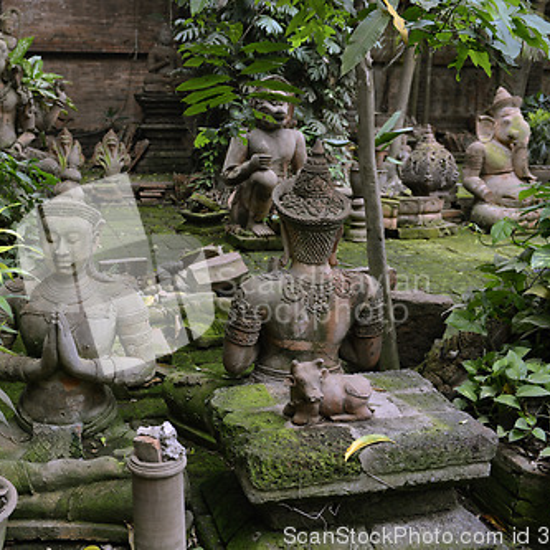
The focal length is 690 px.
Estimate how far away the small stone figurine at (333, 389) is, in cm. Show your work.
Edge pixels: (283, 409), (373, 409)
Actual span ≈ 38.2 cm
Span in pixels = 373 − 283 = 90 px
Depth = focal length × actual span ÷ span in pixels = 690 × 38.2 ÷ 90 = 292.9 cm
